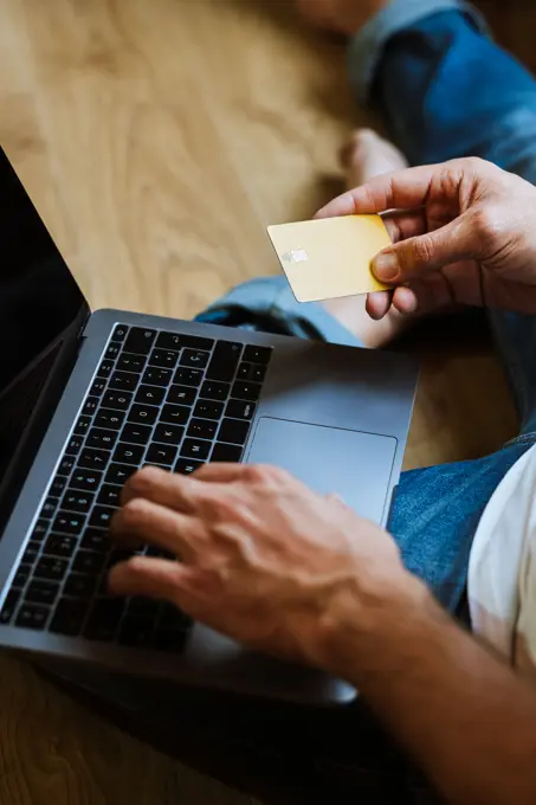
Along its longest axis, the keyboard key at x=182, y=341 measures 4 cm.
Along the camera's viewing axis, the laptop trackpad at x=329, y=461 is 78 cm out.
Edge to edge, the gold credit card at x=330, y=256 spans 7 cm.
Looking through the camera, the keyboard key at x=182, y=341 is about 82 cm away.
